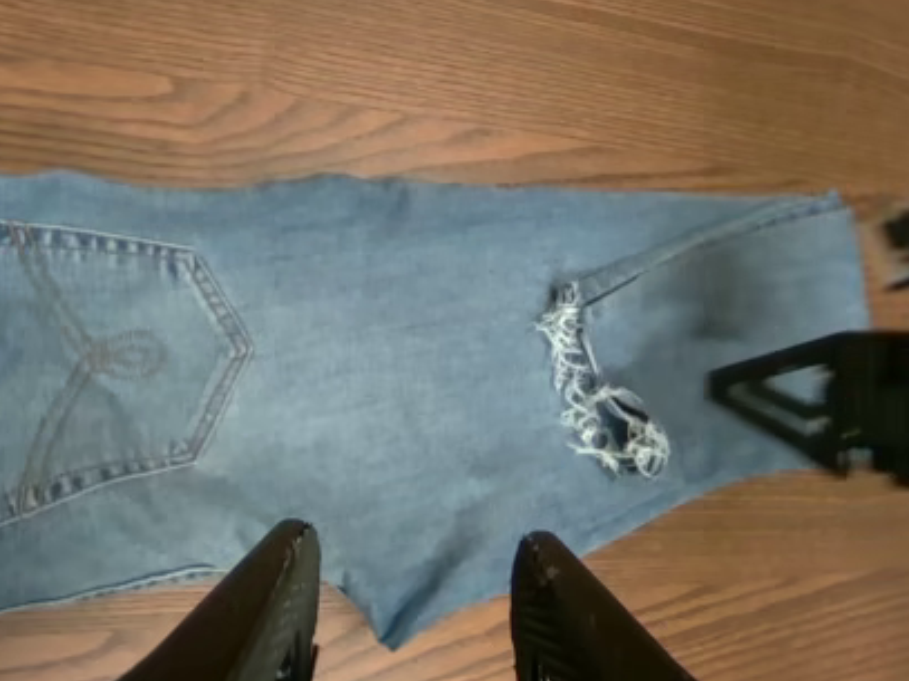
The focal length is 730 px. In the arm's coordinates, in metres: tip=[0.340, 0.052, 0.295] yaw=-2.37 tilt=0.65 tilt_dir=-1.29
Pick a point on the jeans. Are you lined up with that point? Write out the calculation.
Jeans: pixel (56, 373)
Spot straight below the gripper: (221, 419)
Error right in the picture ≈ -0.080 m
Error up in the picture ≈ 0.023 m
Picture right, in the arm's axes = (cos(yaw), sin(yaw)) = (cos(-2.37), sin(-2.37)) = (-0.717, -0.697)
Picture up, in the arm's axes = (-sin(yaw), cos(yaw)) = (0.697, -0.717)
Move = error right × picture right + error up × picture up = -0.080 × (-0.717, -0.697) + 0.023 × (0.697, -0.717) = (0.073, 0.039) m
Target = tip + move = (0.340, 0.052) + (0.073, 0.039) = (0.413, 0.091) m
Distance to move = √(0.073² + 0.039²) = 0.083 m
Lined up (within 0.02 m)? 0.083 ≥ 0.02, so no
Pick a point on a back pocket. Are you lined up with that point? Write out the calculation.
Back pocket: pixel (97, 342)
Spot straight below the gripper: (221, 419)
Error right in the picture ≈ -0.062 m
Error up in the picture ≈ 0.039 m
Picture right, in the arm's axes = (cos(yaw), sin(yaw)) = (cos(-2.37), sin(-2.37)) = (-0.717, -0.697)
Picture up, in the arm's axes = (-sin(yaw), cos(yaw)) = (0.697, -0.717)
Move = error right × picture right + error up × picture up = -0.062 × (-0.717, -0.697) + 0.039 × (0.697, -0.717) = (0.072, 0.015) m
Target = tip + move = (0.340, 0.052) + (0.072, 0.015) = (0.412, 0.067) m
Distance to move = √(0.072² + 0.015²) = 0.074 m
Lined up (within 0.02 m)? 0.074 ≥ 0.02, so no
